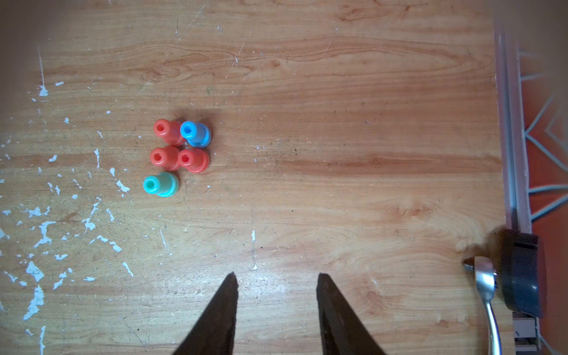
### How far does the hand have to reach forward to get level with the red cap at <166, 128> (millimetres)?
That'd be 134 millimetres.

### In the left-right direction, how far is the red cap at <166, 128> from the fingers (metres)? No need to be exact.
0.11 metres left, roughly.

